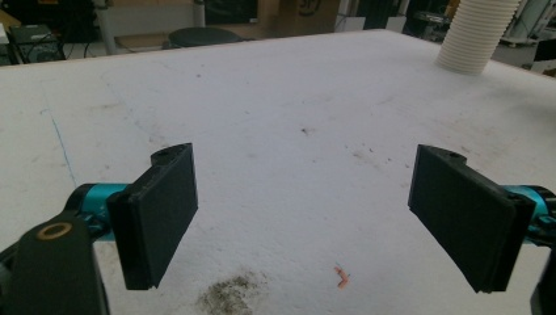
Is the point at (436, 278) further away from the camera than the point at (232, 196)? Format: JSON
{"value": false}
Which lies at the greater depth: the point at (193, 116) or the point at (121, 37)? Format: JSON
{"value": "point at (121, 37)"}
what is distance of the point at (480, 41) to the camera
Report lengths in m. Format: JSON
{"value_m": 0.415}
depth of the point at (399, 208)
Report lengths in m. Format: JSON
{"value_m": 0.185}
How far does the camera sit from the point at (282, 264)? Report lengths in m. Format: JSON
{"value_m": 0.144}
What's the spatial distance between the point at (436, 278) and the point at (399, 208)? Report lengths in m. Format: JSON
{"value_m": 0.050}
